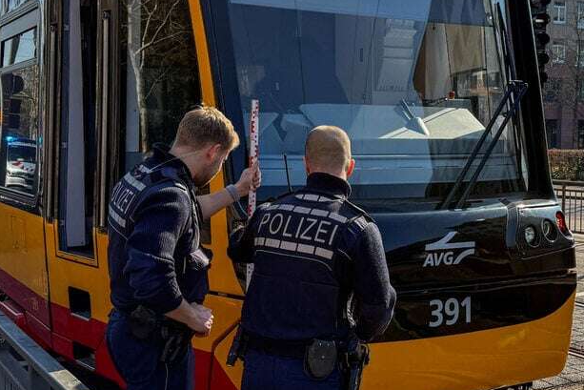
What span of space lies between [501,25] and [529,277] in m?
1.40

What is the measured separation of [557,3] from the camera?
61988mm

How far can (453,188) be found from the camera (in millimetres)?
4109

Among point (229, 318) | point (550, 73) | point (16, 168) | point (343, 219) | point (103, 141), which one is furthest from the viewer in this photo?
point (550, 73)

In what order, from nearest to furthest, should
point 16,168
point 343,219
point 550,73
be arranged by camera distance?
point 343,219 → point 16,168 → point 550,73

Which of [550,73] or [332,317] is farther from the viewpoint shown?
[550,73]

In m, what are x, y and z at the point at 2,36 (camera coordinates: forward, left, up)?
(6.08, 2.02, 1.11)

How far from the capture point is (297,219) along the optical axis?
310 cm

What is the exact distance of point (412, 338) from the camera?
3835mm

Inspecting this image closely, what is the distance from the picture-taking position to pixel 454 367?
399 centimetres

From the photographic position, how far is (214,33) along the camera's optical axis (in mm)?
3882

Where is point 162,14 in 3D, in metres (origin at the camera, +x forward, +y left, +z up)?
(4.13, 0.62, 0.86)

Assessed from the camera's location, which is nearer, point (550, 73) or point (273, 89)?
point (273, 89)

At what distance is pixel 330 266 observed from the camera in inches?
120

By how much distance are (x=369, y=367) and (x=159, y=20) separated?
1.90m

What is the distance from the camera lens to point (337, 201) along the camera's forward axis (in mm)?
3115

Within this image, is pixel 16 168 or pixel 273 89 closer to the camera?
pixel 273 89

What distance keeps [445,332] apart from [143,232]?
155 cm

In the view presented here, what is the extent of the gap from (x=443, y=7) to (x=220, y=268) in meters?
1.84

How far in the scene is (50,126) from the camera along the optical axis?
4879mm

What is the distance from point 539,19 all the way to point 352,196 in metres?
3.17

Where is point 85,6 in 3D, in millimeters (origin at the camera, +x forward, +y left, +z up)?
(4720, 1127, 1030)

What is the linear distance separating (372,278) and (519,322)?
142cm
